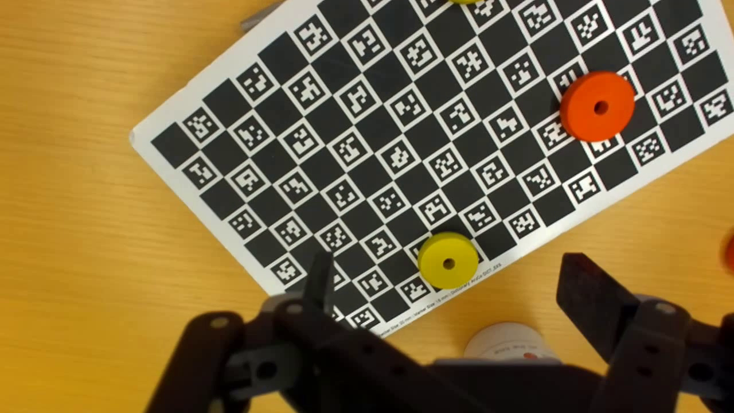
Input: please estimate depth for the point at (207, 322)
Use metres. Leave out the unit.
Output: 0.105
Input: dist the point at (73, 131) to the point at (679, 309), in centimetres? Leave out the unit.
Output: 31.4
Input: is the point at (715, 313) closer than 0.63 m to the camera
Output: yes
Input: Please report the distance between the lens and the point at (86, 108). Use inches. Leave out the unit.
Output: 10.1
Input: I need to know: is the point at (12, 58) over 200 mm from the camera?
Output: yes
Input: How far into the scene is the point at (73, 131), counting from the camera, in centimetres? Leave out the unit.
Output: 26.1
